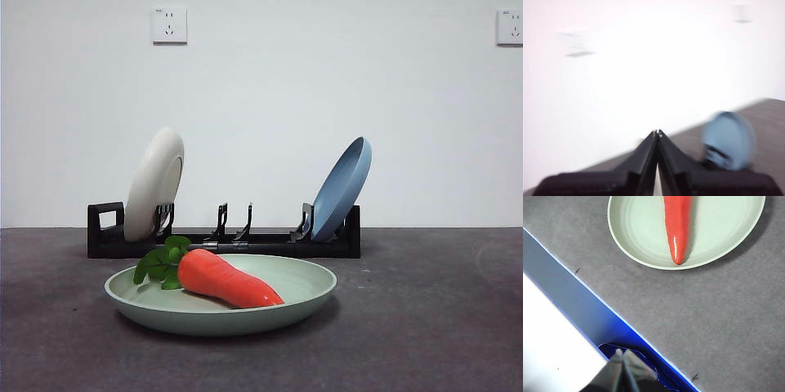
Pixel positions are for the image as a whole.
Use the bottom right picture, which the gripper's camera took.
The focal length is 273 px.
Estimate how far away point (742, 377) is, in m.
0.29
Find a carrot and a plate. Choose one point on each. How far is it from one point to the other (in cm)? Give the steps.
Carrot: pixel (677, 206), depth ≈ 33.9 cm
Plate: pixel (728, 216), depth ≈ 34.6 cm
Difference in the image plane ≈ 6.6 cm
Depth difference = 34.6 - 33.9 = 0.7 cm
Straight-line distance = √(difference in the image plane² + depth difference²) = √(6.6² + 0.7²) = 6.6 cm
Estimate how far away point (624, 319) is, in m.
0.35
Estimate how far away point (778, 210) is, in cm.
33.3
